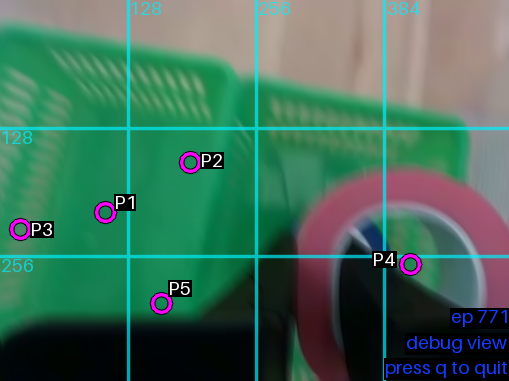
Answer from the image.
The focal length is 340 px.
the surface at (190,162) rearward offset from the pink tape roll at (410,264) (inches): 1.4
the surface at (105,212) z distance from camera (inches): 8.2
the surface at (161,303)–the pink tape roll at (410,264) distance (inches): 5.6
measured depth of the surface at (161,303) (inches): 8.2
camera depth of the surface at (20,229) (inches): 7.4
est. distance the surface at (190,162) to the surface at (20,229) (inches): 3.7
